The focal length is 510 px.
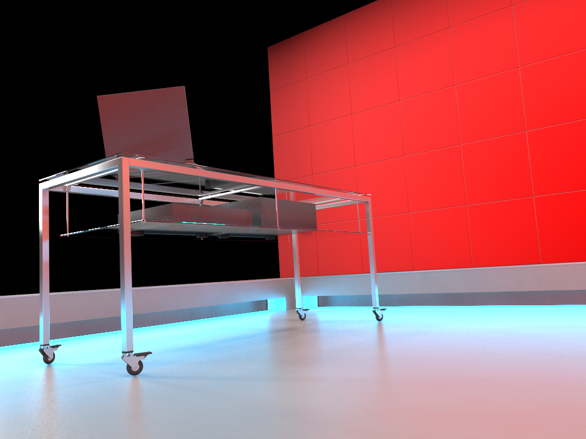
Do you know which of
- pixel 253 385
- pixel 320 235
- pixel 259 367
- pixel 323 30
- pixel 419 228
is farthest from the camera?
pixel 323 30

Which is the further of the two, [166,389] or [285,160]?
[285,160]

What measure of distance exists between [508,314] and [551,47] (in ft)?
7.14

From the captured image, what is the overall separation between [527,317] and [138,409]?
2040 mm

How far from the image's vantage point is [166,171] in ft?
5.64

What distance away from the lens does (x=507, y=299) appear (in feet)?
10.7

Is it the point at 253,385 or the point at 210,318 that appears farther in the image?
the point at 210,318

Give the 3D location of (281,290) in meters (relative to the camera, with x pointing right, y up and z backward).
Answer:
(-0.09, -0.56, -4.01)

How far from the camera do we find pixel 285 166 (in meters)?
5.28

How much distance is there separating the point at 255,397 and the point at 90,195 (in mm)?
2932

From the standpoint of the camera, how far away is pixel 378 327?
2.43m

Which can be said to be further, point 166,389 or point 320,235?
point 320,235

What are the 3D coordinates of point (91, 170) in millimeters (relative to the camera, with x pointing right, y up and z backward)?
(-675, 166, -1699)

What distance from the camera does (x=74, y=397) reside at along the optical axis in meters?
1.28

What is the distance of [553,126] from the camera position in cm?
370

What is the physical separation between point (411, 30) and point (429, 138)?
100 centimetres

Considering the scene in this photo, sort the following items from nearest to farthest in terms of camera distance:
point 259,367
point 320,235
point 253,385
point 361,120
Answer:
1. point 253,385
2. point 259,367
3. point 320,235
4. point 361,120

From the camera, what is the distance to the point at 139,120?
1.87 m

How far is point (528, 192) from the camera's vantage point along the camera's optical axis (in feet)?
12.4

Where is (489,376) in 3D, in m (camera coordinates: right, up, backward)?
(0.48, -0.39, -1.25)

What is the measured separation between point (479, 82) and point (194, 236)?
9.41ft

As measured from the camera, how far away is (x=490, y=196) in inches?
156

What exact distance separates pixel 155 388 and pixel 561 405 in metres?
0.95
